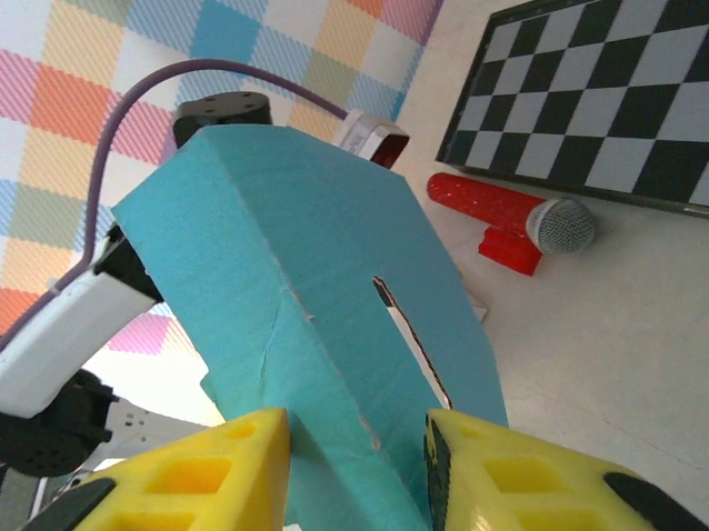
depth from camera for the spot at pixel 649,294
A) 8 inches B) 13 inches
B
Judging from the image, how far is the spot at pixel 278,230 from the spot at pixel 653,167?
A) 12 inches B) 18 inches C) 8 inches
A
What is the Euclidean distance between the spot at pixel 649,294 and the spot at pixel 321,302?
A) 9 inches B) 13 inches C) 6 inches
B
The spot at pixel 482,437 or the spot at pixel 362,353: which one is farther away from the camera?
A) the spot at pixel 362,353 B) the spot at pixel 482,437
A
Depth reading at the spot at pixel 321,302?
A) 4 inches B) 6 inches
A
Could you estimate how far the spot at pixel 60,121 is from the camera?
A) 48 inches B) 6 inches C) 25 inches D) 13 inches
C
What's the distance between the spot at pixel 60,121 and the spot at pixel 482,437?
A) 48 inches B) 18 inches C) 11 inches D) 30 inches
D
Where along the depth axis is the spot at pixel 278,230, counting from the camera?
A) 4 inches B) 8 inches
A
